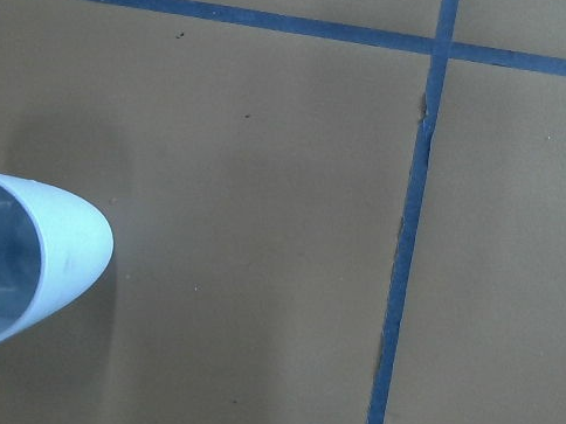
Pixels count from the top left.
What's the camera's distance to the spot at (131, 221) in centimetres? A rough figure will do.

34 centimeters

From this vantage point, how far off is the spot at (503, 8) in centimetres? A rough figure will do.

32 centimeters

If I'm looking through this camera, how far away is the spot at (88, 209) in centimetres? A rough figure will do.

32 centimeters

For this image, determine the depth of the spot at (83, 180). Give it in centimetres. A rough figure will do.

34 centimeters

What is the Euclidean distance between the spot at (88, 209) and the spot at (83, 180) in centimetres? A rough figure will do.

3 centimeters

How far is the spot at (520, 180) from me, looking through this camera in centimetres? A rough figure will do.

32 centimeters

